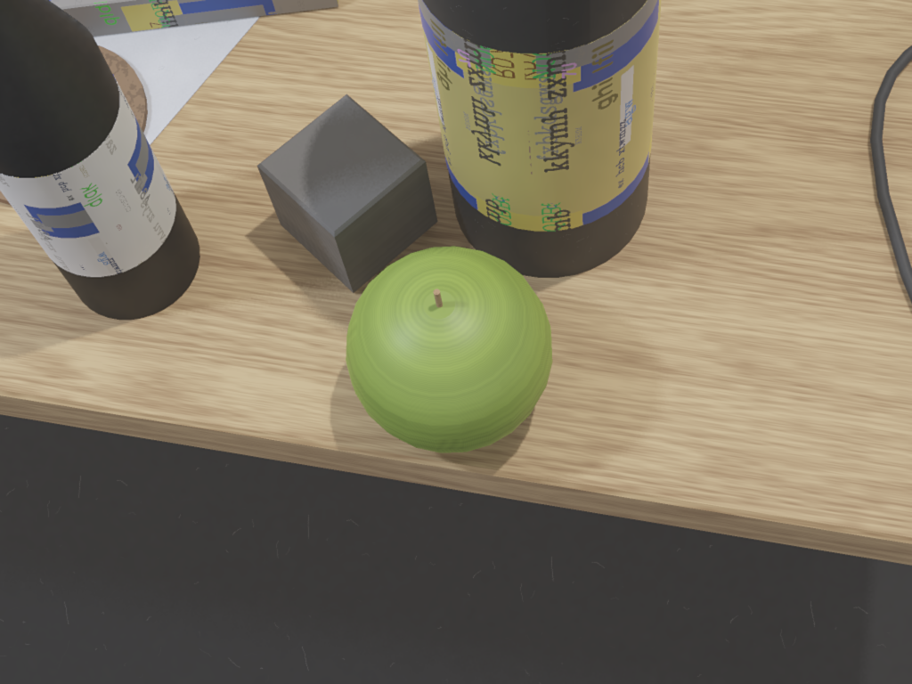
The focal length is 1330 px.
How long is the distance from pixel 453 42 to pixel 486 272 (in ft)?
0.30

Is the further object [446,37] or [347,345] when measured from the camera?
[347,345]

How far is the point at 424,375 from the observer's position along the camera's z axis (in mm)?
492

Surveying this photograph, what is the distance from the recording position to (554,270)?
577 mm

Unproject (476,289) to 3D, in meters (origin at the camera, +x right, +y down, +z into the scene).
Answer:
(0.008, -0.020, 0.500)

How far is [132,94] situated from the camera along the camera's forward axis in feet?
2.11

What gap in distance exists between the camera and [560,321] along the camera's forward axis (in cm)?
57.3

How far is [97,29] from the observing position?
663 millimetres

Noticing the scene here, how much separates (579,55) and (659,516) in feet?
0.66

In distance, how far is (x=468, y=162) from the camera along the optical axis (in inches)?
20.69

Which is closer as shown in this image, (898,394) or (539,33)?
(539,33)

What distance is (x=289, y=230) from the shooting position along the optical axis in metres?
0.60

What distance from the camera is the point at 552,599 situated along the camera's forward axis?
1.25m

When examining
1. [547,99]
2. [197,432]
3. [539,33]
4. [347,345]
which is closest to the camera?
[539,33]

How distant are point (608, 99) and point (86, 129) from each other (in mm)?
190

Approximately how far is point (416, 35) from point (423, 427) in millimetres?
235

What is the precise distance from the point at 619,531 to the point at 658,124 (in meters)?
0.72

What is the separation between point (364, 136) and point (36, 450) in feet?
3.01

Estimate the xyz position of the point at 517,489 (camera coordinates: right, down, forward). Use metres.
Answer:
(0.026, 0.062, 0.556)

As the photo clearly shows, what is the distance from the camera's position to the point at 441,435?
506mm

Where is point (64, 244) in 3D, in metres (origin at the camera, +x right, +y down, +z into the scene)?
(-0.158, -0.039, 0.535)

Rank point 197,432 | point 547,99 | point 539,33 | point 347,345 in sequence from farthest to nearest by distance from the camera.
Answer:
point 197,432, point 347,345, point 547,99, point 539,33

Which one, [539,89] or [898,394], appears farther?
[898,394]
